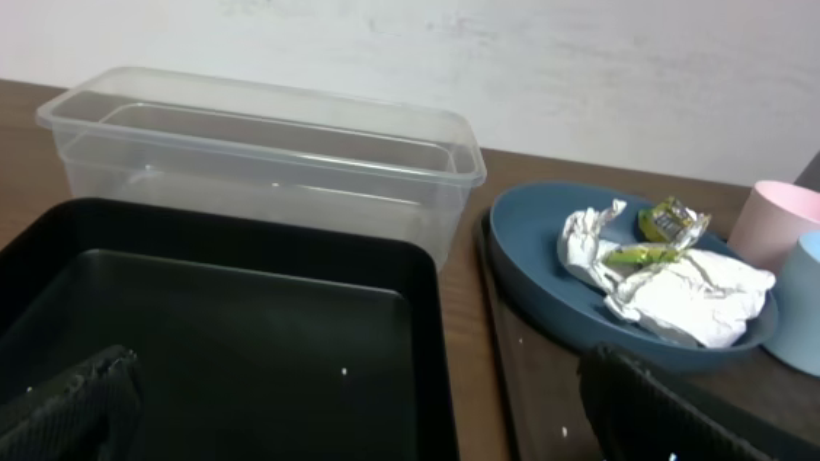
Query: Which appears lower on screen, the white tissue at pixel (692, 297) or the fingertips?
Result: the fingertips
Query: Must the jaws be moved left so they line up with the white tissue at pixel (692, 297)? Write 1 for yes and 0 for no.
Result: 0
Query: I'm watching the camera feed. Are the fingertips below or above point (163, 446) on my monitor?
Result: above
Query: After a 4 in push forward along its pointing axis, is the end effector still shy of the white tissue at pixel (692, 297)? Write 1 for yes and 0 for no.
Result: 1
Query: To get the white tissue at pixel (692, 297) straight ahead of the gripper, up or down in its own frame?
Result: down
